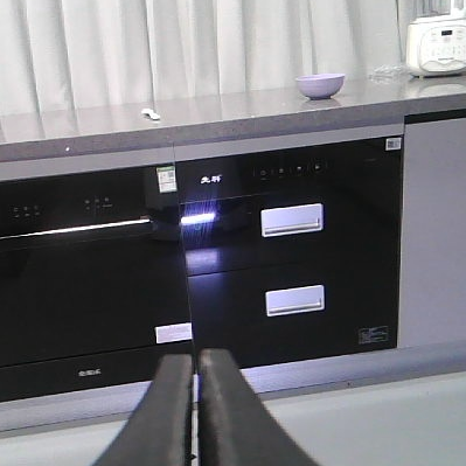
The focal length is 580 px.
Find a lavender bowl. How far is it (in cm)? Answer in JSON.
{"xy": [319, 85], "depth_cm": 155.3}
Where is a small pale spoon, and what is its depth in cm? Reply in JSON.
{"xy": [150, 113], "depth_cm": 158.9}
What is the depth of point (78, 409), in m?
1.662
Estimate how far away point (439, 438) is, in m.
1.471
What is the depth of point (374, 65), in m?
2.047
